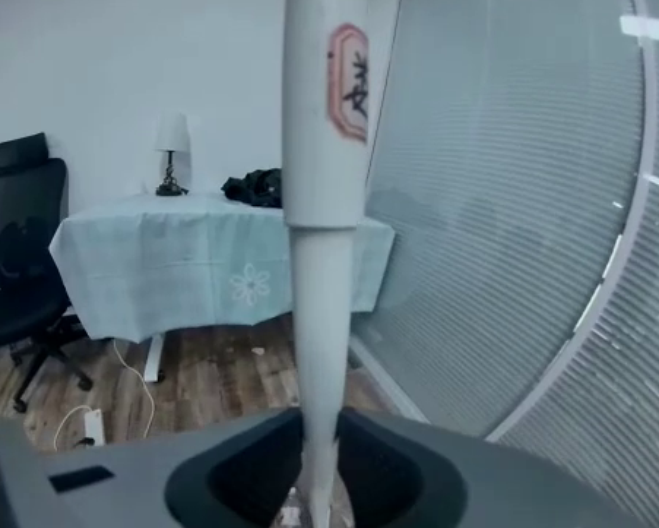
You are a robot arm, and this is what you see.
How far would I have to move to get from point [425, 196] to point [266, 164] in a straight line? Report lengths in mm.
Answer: 832
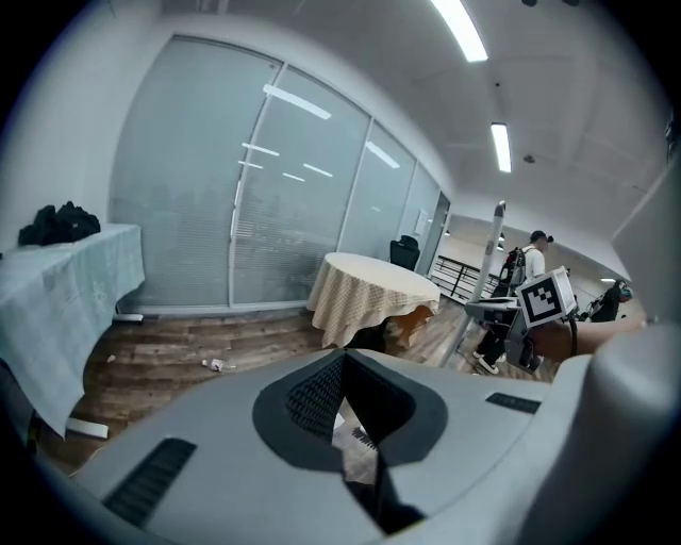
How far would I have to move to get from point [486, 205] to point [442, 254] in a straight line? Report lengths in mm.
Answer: 1785
